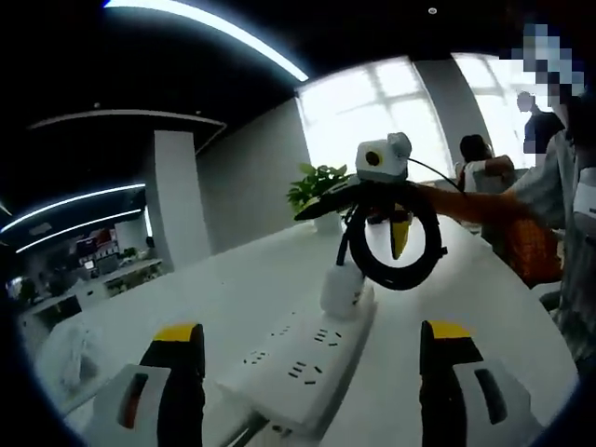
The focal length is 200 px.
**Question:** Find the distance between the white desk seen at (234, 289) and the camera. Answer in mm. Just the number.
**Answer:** 431

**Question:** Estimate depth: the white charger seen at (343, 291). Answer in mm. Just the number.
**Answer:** 180

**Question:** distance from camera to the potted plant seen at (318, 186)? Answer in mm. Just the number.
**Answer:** 956

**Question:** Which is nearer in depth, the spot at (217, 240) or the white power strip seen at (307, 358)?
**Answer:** white power strip seen at (307, 358)

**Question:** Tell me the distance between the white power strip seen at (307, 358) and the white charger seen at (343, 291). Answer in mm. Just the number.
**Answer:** 70

